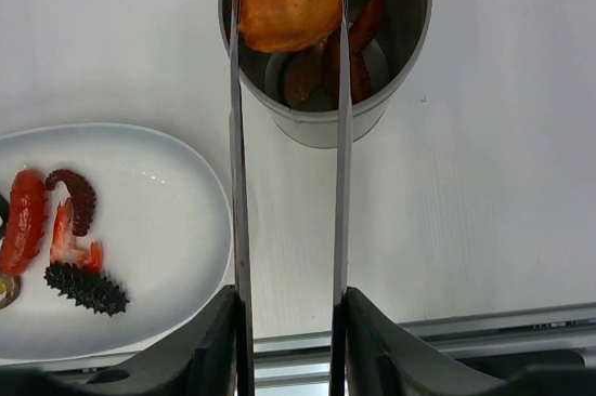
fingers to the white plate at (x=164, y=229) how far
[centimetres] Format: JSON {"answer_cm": 25.3}
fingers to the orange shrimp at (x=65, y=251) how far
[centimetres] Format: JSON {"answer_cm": 30.2}
